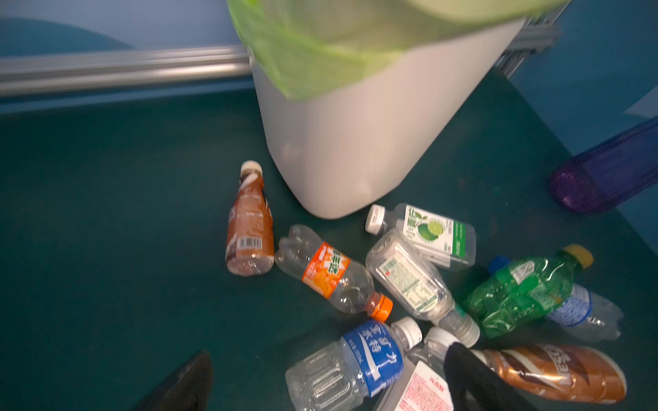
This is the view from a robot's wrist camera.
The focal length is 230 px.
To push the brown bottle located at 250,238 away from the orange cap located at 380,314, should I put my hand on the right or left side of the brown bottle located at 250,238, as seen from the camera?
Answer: Right
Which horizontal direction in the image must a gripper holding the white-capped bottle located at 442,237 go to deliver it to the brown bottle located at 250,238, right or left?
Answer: Left
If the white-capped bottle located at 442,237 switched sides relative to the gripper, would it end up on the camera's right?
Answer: No
